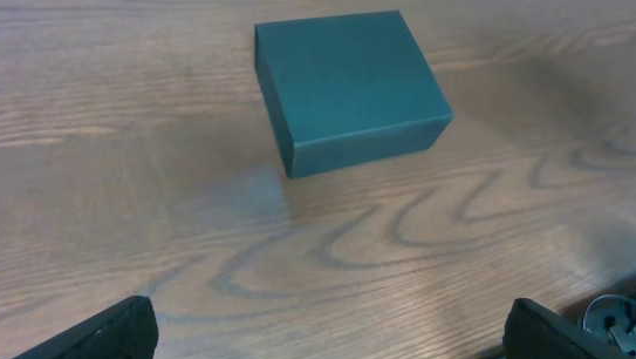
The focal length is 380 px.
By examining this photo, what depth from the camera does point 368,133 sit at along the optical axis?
428 millimetres

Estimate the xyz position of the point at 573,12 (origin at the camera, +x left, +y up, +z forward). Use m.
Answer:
(-0.500, 0.327, 0.727)

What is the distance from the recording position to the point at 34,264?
391mm

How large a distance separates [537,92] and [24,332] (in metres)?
0.745

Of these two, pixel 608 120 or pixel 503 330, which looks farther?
pixel 608 120

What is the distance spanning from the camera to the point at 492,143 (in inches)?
21.72

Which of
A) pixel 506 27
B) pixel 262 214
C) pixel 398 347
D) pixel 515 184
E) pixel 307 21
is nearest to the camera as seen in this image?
pixel 398 347

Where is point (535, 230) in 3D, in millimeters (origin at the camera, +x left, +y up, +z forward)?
(-293, -68, 499)

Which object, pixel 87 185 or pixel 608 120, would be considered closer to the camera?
pixel 87 185

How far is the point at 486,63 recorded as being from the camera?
0.624 metres

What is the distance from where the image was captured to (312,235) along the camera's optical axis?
0.450 metres

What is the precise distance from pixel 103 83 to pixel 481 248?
529 millimetres

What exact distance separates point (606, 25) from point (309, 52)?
0.648 m

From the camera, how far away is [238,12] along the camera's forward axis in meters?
0.588

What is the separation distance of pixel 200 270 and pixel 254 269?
0.189ft

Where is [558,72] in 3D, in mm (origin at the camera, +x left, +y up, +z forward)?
(-415, 185, 642)

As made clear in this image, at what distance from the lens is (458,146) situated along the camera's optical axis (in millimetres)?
540

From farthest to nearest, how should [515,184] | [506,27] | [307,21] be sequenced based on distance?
[506,27] > [515,184] > [307,21]

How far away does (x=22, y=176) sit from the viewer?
42.9 cm

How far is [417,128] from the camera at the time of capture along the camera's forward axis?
45.5cm

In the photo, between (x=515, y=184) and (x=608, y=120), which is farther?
(x=608, y=120)

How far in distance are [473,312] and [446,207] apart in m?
0.133

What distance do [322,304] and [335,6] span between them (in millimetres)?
472
